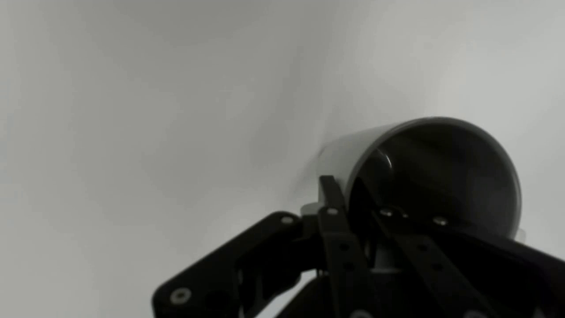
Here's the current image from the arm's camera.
farther of the surface at (199, 137) and the surface at (500, 177): surface at (199, 137)
the surface at (285, 105) distance to camera (centimetres): 29.0
the surface at (141, 16) camera range (centimetres): 28.3
depth to the surface at (204, 76) (centimetres): 28.8
the surface at (199, 137) distance from the surface at (285, 105) (centimetres): 8.3
true distance the surface at (500, 177) to the surface at (204, 76) (centimetres): 23.5
